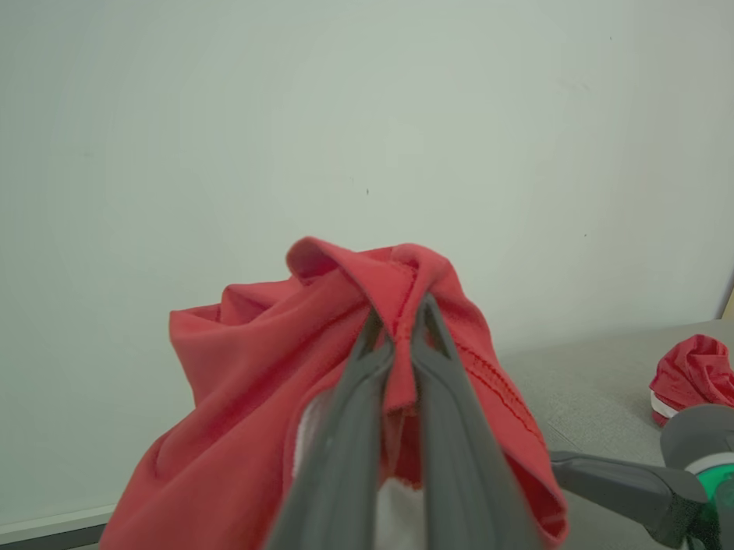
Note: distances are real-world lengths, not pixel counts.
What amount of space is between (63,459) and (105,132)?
1.552ft

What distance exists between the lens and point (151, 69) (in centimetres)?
47.2

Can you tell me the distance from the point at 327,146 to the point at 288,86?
0.308ft

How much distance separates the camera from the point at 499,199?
71.7cm

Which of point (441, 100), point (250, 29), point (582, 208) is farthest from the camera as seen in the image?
point (582, 208)

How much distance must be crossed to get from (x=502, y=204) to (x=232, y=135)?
0.491 meters

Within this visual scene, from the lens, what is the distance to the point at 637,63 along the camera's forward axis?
2.385 feet

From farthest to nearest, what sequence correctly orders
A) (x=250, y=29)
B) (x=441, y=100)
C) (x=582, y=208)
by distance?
(x=582, y=208), (x=441, y=100), (x=250, y=29)

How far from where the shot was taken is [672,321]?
110.9 cm

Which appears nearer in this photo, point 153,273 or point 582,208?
point 153,273

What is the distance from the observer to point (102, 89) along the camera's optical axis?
1.511 ft

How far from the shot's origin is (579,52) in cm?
67.3

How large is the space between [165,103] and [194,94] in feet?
0.119

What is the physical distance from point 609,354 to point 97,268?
85.1 centimetres

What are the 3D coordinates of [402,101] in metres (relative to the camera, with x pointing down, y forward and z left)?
(-0.272, 0.592, -0.057)

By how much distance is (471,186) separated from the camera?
26.95 inches

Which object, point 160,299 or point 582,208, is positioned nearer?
point 160,299

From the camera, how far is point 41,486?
0.555 m

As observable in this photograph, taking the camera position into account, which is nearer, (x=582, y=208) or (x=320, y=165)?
(x=320, y=165)

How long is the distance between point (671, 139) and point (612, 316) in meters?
0.471

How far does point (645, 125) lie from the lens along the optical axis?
79.2 cm

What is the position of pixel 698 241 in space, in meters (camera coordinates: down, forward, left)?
(-0.103, 1.030, -1.004)

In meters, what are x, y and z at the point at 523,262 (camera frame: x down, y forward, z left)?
(-0.027, 0.790, -0.342)
